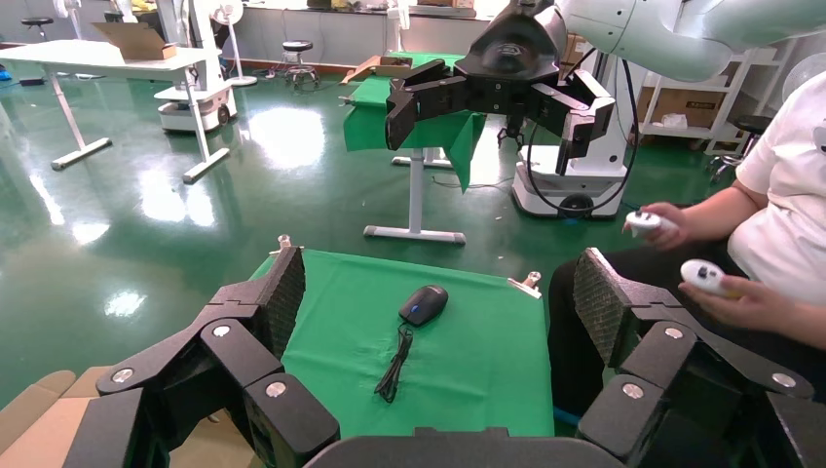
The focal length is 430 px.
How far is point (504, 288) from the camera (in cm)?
83.7
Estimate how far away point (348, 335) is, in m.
0.715
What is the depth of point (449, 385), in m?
0.640
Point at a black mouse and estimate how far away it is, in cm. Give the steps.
Pixel: (423, 307)
Edges: (408, 322), (442, 288)
Size in the image = √((442 − 408)² + (322 − 288)²) = 48 px
Physical size ≈ 8.7 cm
Distance from the camera = focal length × physical size / size in the image = 430 × 8.7 / 48 = 77.9 cm
